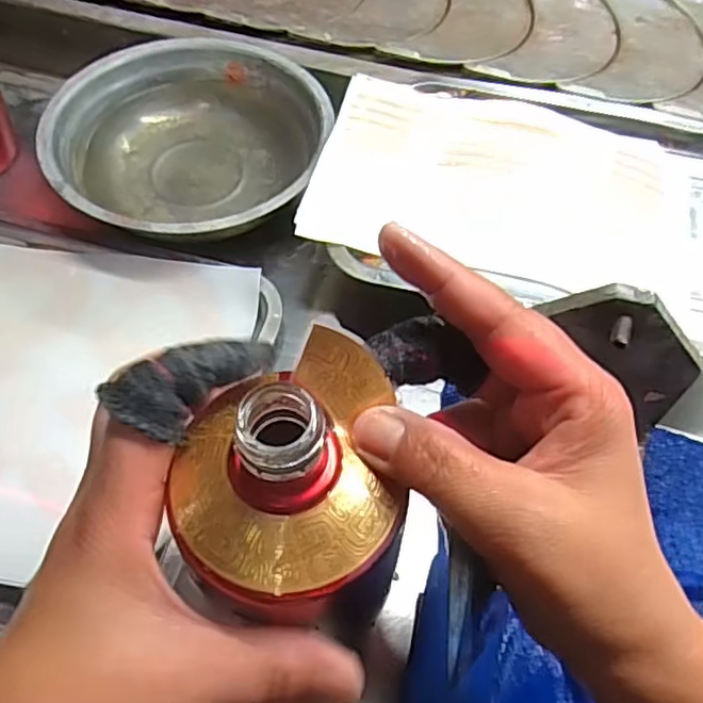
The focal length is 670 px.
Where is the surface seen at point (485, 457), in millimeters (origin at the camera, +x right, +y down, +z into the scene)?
(40, 32, 204)

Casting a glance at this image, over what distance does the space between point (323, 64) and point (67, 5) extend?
23.2cm

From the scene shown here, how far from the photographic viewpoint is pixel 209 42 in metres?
0.539

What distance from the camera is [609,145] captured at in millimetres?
484

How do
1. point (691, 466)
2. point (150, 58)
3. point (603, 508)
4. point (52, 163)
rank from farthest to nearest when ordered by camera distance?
point (150, 58)
point (52, 163)
point (691, 466)
point (603, 508)

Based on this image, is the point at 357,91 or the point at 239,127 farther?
the point at 239,127

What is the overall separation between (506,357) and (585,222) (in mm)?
285

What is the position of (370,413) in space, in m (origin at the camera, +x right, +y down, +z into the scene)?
(0.006, 0.020, 0.213)

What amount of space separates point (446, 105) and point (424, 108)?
0.018 metres

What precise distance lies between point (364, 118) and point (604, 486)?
347 millimetres

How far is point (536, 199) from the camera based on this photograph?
0.463m

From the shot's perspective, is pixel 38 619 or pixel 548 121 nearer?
pixel 38 619

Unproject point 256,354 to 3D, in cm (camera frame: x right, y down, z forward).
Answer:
(-3.2, 0.1, 22.5)

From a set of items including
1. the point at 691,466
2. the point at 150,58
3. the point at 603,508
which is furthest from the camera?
the point at 150,58

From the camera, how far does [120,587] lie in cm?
20.3

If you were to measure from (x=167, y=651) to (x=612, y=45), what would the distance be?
1.977ft

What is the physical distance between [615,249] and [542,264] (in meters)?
0.051

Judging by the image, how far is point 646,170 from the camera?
477 mm

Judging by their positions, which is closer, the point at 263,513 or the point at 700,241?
the point at 263,513

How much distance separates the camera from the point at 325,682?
209 mm

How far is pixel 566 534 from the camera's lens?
7.42 inches

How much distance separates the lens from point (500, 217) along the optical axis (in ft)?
1.493

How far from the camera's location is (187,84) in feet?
1.747
